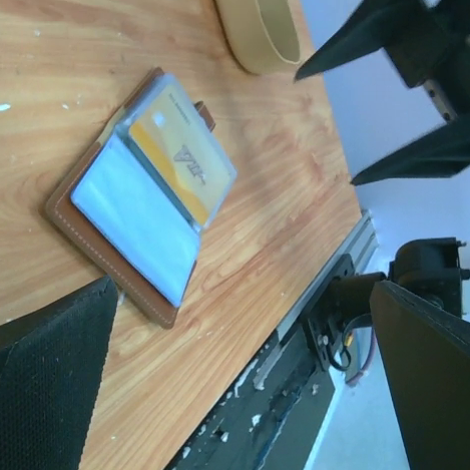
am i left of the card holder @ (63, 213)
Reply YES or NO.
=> NO
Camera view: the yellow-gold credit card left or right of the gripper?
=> It's left for the yellow-gold credit card.
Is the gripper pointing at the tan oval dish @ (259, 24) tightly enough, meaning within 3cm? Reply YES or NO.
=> NO
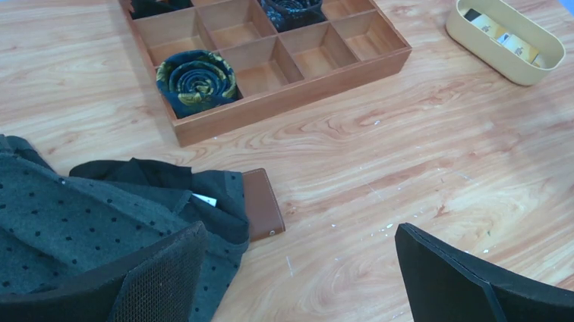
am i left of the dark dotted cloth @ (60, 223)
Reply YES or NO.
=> NO
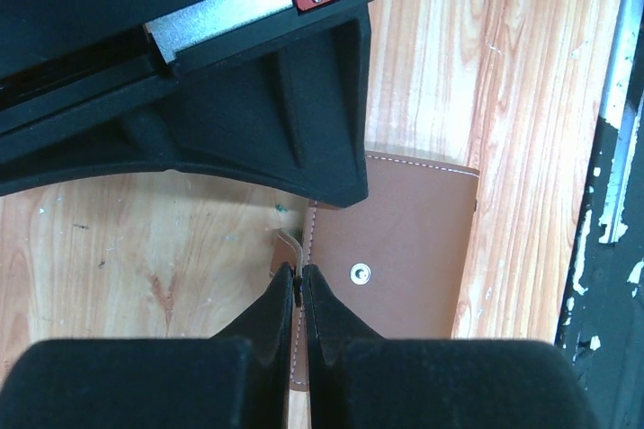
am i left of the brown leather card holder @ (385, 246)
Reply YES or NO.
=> YES
